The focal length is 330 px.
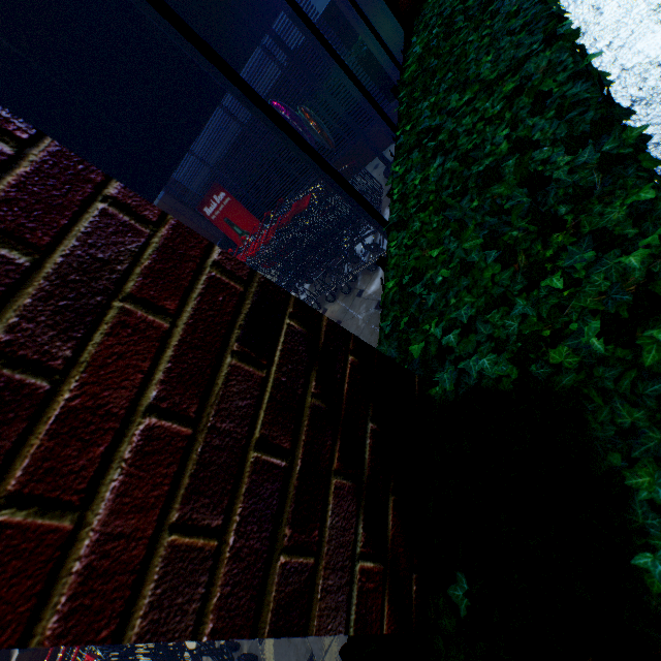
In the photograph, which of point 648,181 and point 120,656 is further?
point 120,656

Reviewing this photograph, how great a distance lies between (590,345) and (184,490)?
3.24 feet

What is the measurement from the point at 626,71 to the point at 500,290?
110 inches

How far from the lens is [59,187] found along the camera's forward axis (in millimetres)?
583

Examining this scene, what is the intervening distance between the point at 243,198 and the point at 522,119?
558cm

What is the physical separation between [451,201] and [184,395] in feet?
4.74

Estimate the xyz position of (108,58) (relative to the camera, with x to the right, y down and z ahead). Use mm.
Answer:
(-919, -1129, 1371)

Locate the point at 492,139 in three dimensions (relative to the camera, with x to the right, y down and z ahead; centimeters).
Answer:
(75, -88, 153)

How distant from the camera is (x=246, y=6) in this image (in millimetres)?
2180

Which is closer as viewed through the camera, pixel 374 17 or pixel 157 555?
pixel 157 555

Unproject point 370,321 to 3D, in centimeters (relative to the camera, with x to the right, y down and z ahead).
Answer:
(41, -9, 341)

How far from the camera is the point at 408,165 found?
2014 millimetres

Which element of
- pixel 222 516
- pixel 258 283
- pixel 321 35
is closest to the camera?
pixel 222 516

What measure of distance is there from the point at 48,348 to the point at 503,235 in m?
1.33

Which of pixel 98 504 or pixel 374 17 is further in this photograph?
pixel 374 17

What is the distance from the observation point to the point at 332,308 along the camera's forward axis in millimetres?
4117

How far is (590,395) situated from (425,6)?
13.7 feet

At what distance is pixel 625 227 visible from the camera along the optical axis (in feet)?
3.04

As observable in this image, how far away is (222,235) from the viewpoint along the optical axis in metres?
7.09

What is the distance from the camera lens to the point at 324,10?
33.4 ft

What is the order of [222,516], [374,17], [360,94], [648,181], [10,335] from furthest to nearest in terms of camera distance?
1. [374,17]
2. [360,94]
3. [648,181]
4. [222,516]
5. [10,335]

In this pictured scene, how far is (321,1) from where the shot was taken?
2133cm

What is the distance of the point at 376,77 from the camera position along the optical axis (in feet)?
14.9
